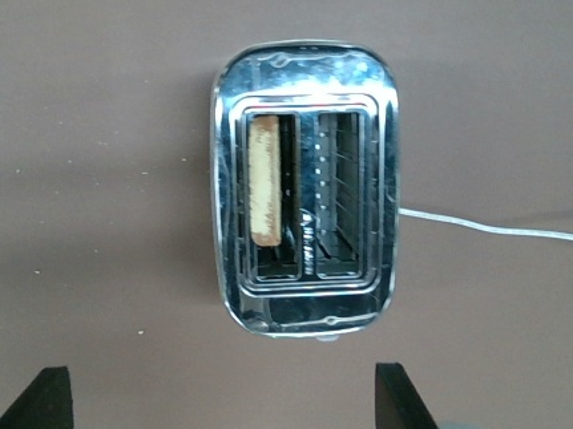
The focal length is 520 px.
Q: Say the depth of the toaster near 306,85. No need to be exact.
A: 0.40 metres
Q: Compare the point at 29,186 with the point at 267,102: which one is closer to the camera?
A: the point at 267,102
Q: Camera distance of the point at 40,286? No need to be exact.
A: 0.60 metres
Q: Tell me the distance from the viewpoint to the point at 359,187. No need to be exact.
A: 0.43 metres
